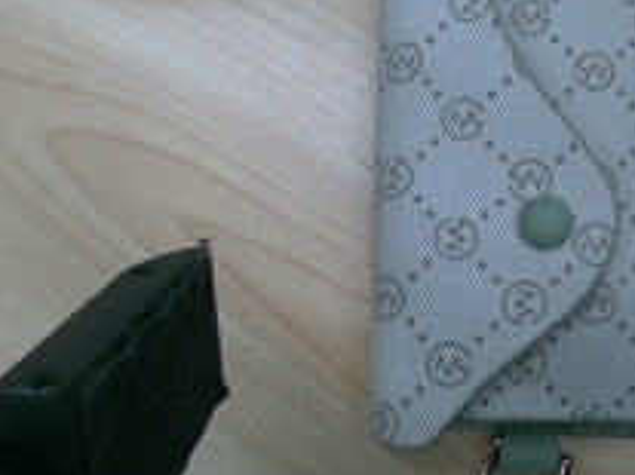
### Report the depth value at the grey patterned key pouch at pixel <519, 179>. [cm]
12.7 centimetres.

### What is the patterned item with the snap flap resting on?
A wood-grain surface

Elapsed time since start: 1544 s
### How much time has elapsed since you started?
1544 s

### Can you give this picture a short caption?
Grey monogrammed pouch beside a dark gripper

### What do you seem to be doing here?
Possibly reaching for a patterned pouch

